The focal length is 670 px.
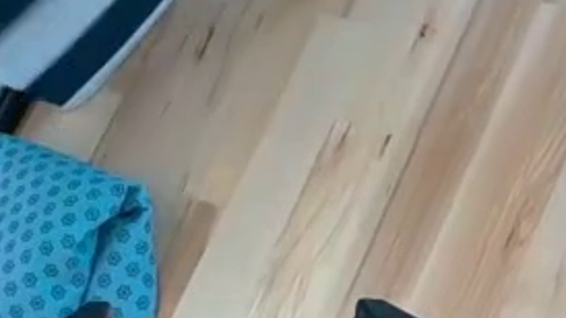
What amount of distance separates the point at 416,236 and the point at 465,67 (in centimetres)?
10.8

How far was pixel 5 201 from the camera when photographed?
0.440m

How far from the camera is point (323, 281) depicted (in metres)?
0.393

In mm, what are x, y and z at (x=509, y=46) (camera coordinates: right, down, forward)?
(127, -64, 415)

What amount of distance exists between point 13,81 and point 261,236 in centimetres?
19.9

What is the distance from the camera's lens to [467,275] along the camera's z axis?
0.366 meters

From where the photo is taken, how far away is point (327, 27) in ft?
1.543

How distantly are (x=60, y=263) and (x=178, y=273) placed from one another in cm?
7.7

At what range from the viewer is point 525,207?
371 millimetres

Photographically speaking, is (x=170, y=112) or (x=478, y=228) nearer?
(x=478, y=228)

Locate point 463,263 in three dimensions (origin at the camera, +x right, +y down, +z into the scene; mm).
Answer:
(94, 56, 370)

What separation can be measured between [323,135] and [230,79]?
89mm

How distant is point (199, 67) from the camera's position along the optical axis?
1.636 ft

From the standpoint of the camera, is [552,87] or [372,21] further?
[372,21]

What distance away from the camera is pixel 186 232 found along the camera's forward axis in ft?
1.447

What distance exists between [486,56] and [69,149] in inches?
11.93

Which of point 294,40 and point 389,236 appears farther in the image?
point 294,40

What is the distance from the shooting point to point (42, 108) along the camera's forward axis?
1.782 feet

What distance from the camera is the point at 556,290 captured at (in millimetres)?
348

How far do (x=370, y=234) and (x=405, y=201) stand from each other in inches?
1.07

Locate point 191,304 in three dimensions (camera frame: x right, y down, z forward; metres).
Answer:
(-0.059, 0.093, 0.417)
